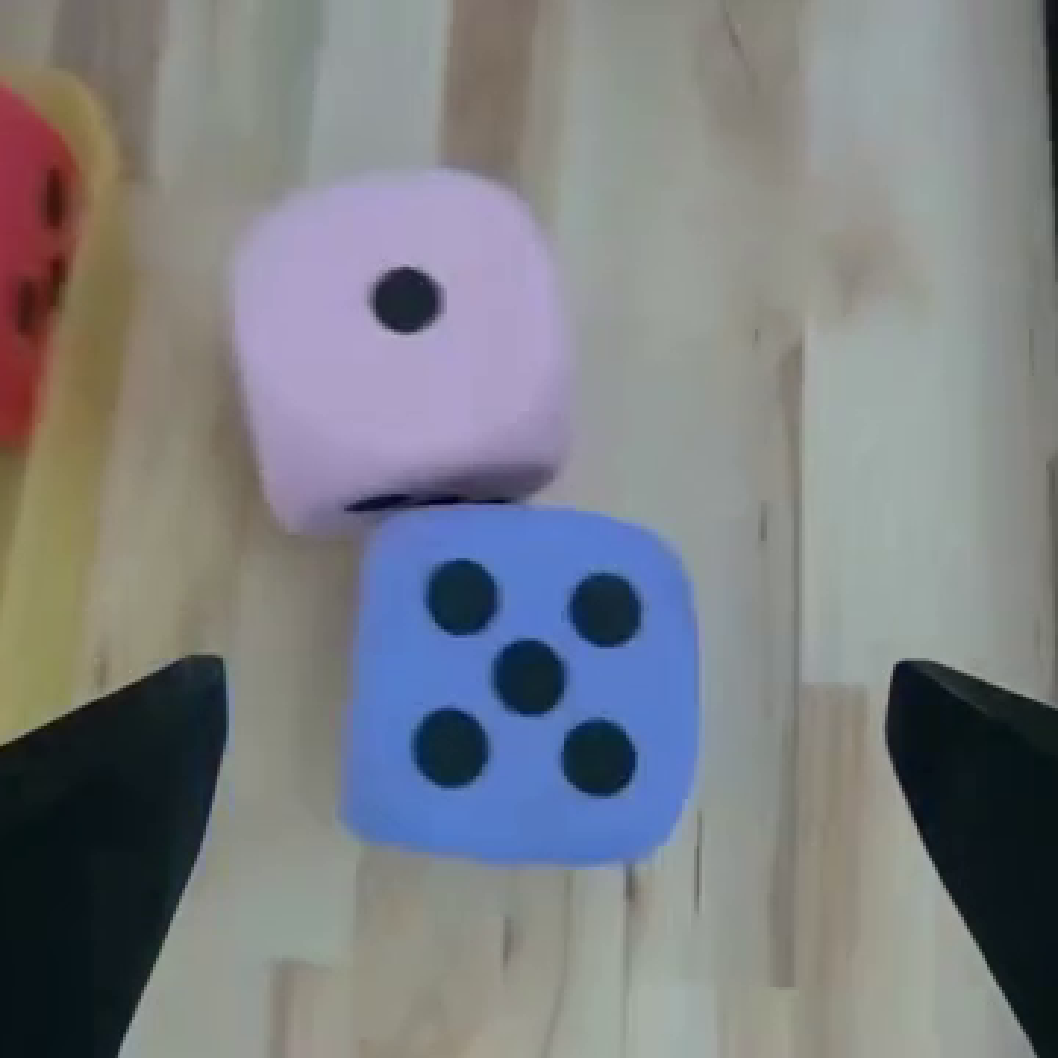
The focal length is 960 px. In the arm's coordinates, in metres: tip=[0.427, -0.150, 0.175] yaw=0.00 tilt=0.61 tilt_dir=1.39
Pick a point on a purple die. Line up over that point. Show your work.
Purple die: at (518, 683)
Where the gripper would land: (462, 727)
Gap right in the picture ≈ 0.012 m
Gap up in the picture ≈ 0.010 m
Picture right, in the arm's axes = (cos(yaw), sin(yaw)) = (cos(0.00), sin(0.00)) = (1.000, 0.000)
Picture up, in the arm's axes = (-sin(yaw), cos(yaw)) = (0.000, 1.000)
Move = gap right × picture right + gap up × picture up = 0.012 × (1.000, 0.000) + 0.010 × (0.000, 1.000) = (0.012, 0.010) m
Target = tip + move = (0.427, -0.150) + (0.012, 0.010) = (0.439, -0.140) m
Length of the move = √(0.012² + 0.010²) = 0.016 m
Lined up already (within 0.02 m)? 0.016 < 0.02, so yes
